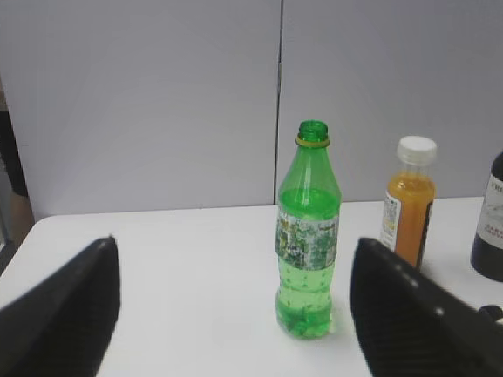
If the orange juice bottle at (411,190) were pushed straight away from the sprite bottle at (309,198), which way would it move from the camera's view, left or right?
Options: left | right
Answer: right
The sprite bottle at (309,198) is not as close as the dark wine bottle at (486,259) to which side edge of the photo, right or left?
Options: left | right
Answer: right
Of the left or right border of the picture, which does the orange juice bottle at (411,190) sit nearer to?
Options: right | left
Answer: right
